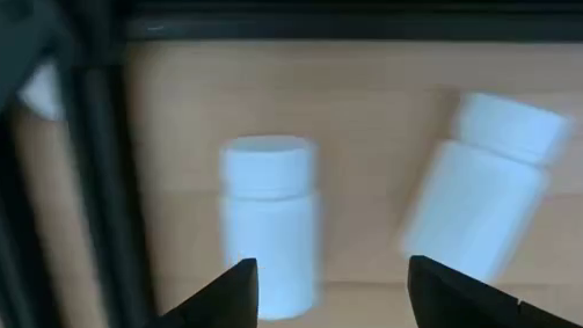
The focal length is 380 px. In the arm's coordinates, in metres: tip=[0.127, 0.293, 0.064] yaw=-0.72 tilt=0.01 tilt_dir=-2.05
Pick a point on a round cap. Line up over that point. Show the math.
Round cap: at (268, 162)
Spot straight below the gripper: (319, 198)
Gap right in the picture ≈ -0.021 m
Gap up in the picture ≈ 0.020 m
Picture right, in the arm's axes = (cos(yaw), sin(yaw)) = (cos(-0.72), sin(-0.72)) = (0.752, -0.659)
Picture up, in the arm's axes = (-sin(yaw), cos(yaw)) = (0.659, 0.752)
Move = gap right × picture right + gap up × picture up = -0.021 × (0.752, -0.659) + 0.020 × (0.659, 0.752) = (-0.003, 0.029) m
New position = tip + move = (0.127, 0.293) + (-0.003, 0.029) = (0.124, 0.322) m
Distance to move = √((-0.003)² + 0.029²) = 0.029 m
Lined up before the move (within 0.02 m)? 0.029 ≥ 0.02, so no
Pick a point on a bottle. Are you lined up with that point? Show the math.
Bottle: at (485, 183)
Spot straight below the gripper: (319, 198)
Gap right in the picture ≈ 0.059 m
Gap up in the picture ≈ 0.015 m
Picture right, in the arm's axes = (cos(yaw), sin(yaw)) = (cos(-0.72), sin(-0.72)) = (0.752, -0.659)
Picture up, in the arm's axes = (-sin(yaw), cos(yaw)) = (0.659, 0.752)
Move = gap right × picture right + gap up × picture up = 0.059 × (0.752, -0.659) + 0.015 × (0.659, 0.752) = (0.054, -0.028) m
New position = tip + move = (0.127, 0.293) + (0.054, -0.028) = (0.181, 0.265) m
Distance to move = √(0.054² + (-0.028)²) = 0.061 m
Lined up (within 0.02 m)? 0.061 ≥ 0.02, so no
